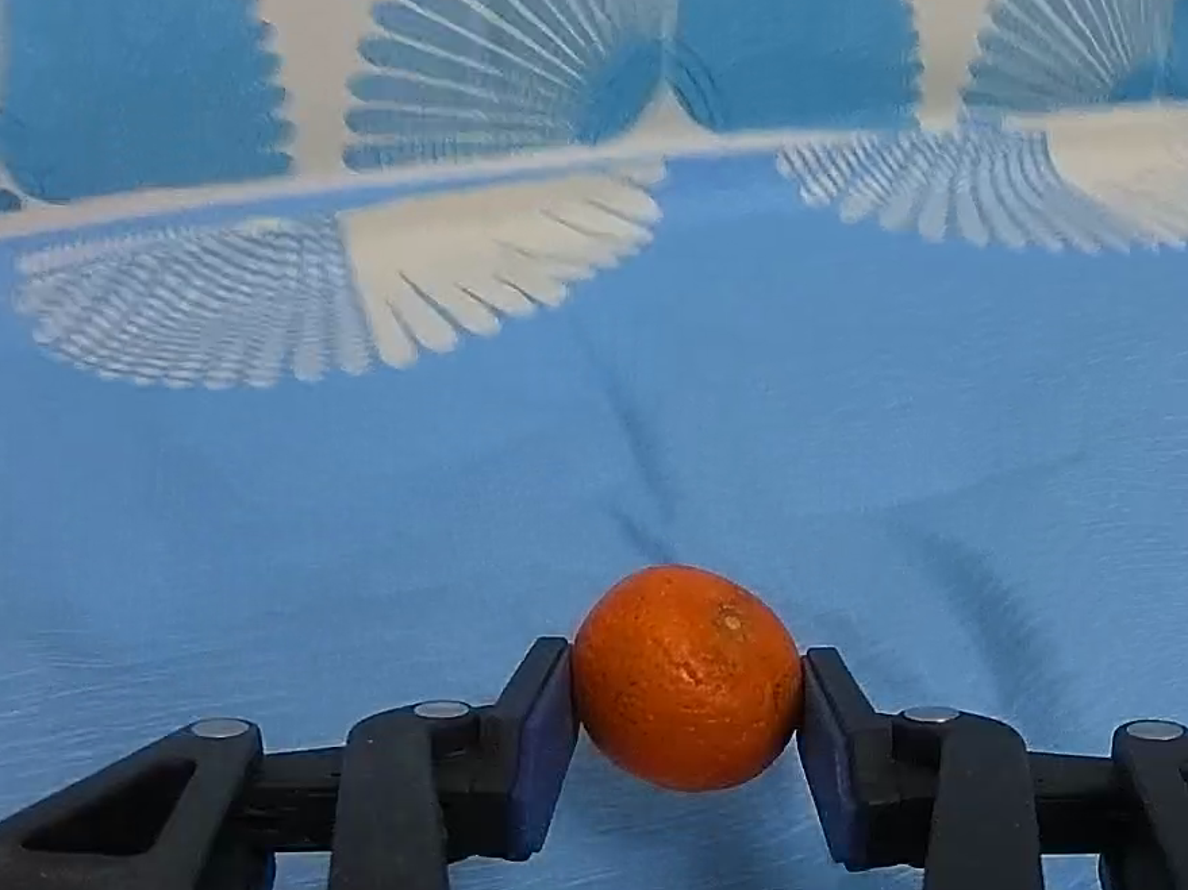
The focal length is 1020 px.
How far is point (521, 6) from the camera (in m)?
0.41
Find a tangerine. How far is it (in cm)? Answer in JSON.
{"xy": [685, 681], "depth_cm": 12.9}
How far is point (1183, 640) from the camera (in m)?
0.20
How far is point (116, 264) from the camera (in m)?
0.36
